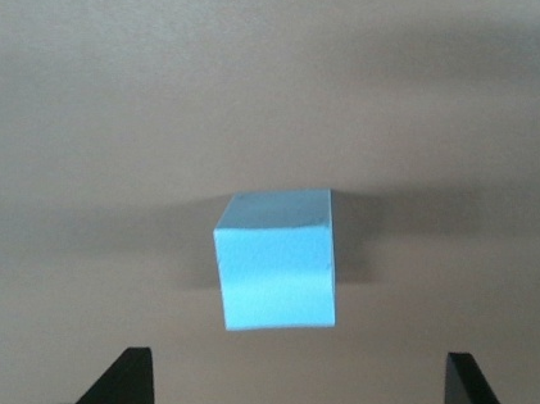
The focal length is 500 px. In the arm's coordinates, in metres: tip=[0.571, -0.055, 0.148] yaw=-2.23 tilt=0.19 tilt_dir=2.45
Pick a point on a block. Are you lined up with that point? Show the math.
Block: pixel (277, 259)
Where the gripper would land: (311, 264)
Gap right in the image ≈ -0.017 m
Gap up in the image ≈ 0.003 m
Image right, in the arm's axes = (cos(yaw), sin(yaw)) = (cos(-2.23), sin(-2.23)) = (-0.612, -0.790)
Image up, in the arm's axes = (-sin(yaw), cos(yaw)) = (0.790, -0.612)
Move = gap right × image right + gap up × image up = -0.017 × (-0.612, -0.790) + 0.003 × (0.790, -0.612) = (0.013, 0.012) m
Goal = tip + move = (0.571, -0.055) + (0.013, 0.012) = (0.584, -0.043) m
Distance to move = √(0.013² + 0.012²) = 0.018 m
Lined up (within 0.02 m)? 0.018 < 0.02, so yes
